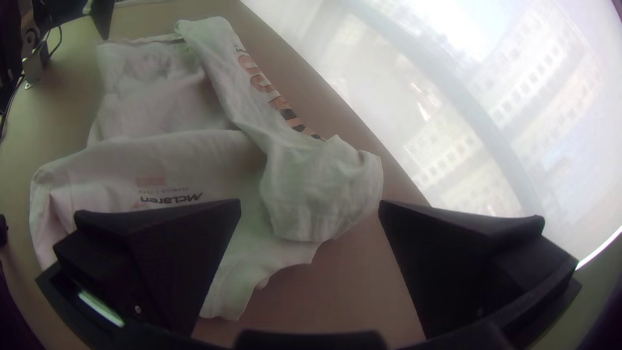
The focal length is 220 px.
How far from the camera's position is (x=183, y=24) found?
39.3 centimetres

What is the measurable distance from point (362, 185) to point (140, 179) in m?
0.257

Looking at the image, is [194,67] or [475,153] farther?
[475,153]

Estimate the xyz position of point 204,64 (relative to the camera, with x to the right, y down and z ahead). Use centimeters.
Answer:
(-18.6, -14.6, 33.4)

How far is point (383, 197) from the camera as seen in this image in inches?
14.57

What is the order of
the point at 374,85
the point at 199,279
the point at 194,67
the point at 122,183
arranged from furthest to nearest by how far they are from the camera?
the point at 374,85 > the point at 194,67 > the point at 122,183 > the point at 199,279

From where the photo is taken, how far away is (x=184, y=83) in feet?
1.054

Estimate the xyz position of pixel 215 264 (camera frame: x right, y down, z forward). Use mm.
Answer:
(-40, 49, 78)

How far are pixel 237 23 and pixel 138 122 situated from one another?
0.453 metres

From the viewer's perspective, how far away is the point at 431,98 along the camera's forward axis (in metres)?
0.572

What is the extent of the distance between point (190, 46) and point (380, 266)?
54.3 cm

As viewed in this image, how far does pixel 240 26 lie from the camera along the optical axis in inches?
20.93

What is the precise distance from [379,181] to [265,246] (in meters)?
0.170

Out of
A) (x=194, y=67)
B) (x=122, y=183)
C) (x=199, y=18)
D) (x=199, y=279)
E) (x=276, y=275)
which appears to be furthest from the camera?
(x=199, y=18)

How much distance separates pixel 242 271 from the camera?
0.554 ft

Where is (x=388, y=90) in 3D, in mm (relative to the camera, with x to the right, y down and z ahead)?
(240, -183, 653)

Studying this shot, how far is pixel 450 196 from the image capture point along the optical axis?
58.1 centimetres

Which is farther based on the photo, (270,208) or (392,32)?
(392,32)

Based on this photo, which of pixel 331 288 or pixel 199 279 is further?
pixel 331 288

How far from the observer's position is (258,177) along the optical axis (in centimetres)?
28.0

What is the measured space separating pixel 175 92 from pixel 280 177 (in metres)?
0.235

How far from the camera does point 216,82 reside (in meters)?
0.328

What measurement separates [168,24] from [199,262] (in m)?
0.588
